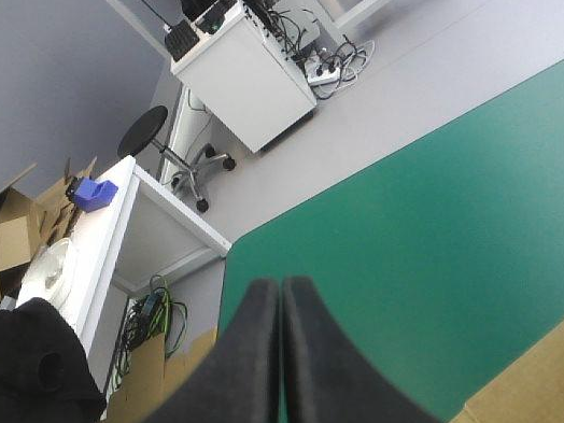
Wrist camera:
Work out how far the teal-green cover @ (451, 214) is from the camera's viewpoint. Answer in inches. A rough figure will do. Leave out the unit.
21

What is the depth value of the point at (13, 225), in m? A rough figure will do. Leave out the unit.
1.82

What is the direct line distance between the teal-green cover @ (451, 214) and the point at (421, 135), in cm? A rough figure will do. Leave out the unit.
155

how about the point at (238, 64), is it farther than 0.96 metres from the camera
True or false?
true

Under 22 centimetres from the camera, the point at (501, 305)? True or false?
false

